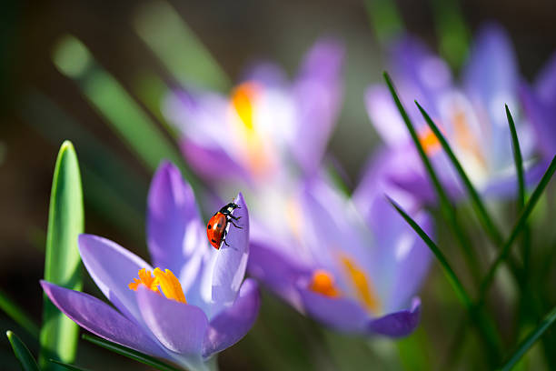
Which is at less depth: the yellow stamen near x=249, y=127 or the purple crocus flower near x=346, y=262? Answer in JSON.
Answer: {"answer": "purple crocus flower"}
How far from the camera would you say the crocus petal near x=317, y=101 is (centimetres)? No need to be exact. Answer in JSON.
Answer: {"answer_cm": 21}
Which one's nearer, the green leaf blade near x=437, y=186 or the spot at x=100, y=184? Answer in JSON.
Answer: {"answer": "green leaf blade near x=437, y=186"}
What's the depth of the grass blade near x=63, y=257 in this frame (centimetres)? No need to be exact. Answer in JSON.
Answer: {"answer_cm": 15}
At what distance from the camera does the ladybug's red shell appear (centimetres)? No need to be exact. Answer in JSON.
Answer: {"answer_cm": 15}
For this image, determine the depth of the spot at x=277, y=114. Give it in centimetres. No need to be exact. Answer in JSON.
Answer: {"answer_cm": 24}
Am I right that the spot at x=300, y=128 is closer to the camera than the spot at x=130, y=297, or not? Answer in JSON.
Answer: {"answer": false}
Q: distance between the yellow stamen near x=249, y=127 and the crocus petal near x=317, y=101 (centimetres)? No need to be exact. Answer in JSON.
Answer: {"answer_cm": 2}
